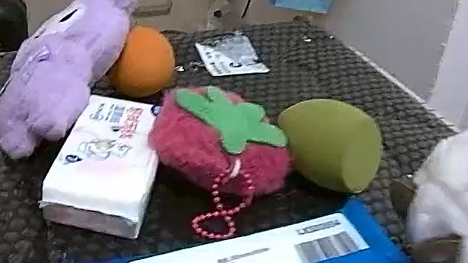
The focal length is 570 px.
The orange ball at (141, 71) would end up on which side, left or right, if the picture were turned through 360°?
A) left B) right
A
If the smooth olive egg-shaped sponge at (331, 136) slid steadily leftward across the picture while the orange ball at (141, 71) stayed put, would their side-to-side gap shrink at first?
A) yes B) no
A
